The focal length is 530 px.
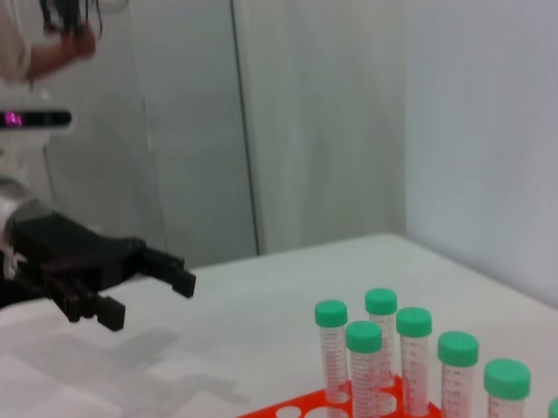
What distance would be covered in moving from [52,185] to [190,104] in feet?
1.824

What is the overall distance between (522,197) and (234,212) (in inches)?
55.00

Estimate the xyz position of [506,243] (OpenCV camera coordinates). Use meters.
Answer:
(0.273, 0.040, 0.654)

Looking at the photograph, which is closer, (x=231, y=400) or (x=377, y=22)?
(x=231, y=400)

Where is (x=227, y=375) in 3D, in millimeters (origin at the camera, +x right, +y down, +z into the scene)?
(-54, 158, 508)

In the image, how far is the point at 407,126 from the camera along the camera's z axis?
79.7 centimetres

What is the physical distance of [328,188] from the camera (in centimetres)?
133.8

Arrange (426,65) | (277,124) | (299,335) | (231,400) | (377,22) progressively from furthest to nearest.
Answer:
(277,124) > (377,22) > (426,65) > (299,335) > (231,400)

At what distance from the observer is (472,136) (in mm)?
677

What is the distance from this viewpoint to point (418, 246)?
815 mm

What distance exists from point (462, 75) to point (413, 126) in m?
0.126

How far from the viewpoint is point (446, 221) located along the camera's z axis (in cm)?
75.3

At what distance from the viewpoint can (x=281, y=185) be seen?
63.81 inches

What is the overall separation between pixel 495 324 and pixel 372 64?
651 millimetres

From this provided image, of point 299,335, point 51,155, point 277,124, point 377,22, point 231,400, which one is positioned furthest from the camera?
point 51,155

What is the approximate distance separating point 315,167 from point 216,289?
73.3cm

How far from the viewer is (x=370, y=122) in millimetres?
1112

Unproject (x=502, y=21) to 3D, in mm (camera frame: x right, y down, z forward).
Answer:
(244, -213, 597)

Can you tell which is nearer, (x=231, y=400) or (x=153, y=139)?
(x=231, y=400)

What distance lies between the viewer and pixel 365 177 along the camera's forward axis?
1.168 meters

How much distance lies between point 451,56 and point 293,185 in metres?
0.883

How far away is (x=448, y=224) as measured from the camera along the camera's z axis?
29.54 inches

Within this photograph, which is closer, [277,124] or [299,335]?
[299,335]
